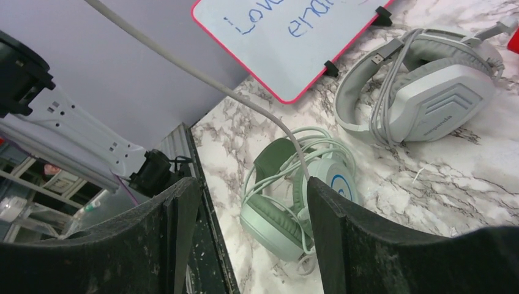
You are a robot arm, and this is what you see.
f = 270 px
[request] Measuring in pixels up from the bottom edge of the photo, is the grey-white headphones at a lesser height than the mint-green headset?
[reply] no
[request] If the arm swaps the places of the mint-green headset and the grey-white headphones, which way does the mint-green headset travel in the image, left or right?
[reply] right
[request] Splitting the image down the middle, would the left piece hold less or more of the grey-white headphones than the right piece?
[reply] less
[request] If this photo were flipped upside down, would the mint-green headset appear above the grey-white headphones?
[reply] yes
